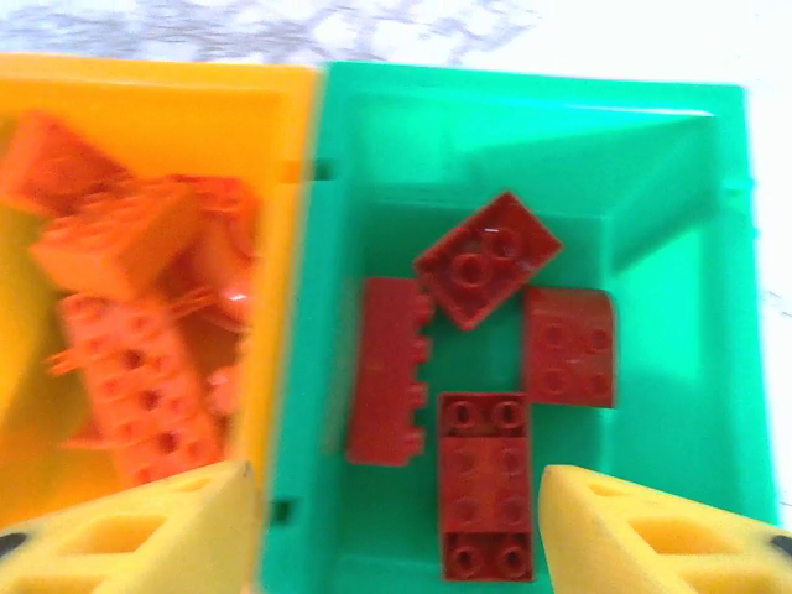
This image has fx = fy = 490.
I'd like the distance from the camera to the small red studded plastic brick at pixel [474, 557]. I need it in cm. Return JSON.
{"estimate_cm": 16.1}
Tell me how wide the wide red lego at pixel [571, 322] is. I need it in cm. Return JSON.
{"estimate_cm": 3.2}
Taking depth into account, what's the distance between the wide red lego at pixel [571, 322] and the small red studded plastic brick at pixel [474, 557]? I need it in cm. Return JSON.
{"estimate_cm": 8.9}
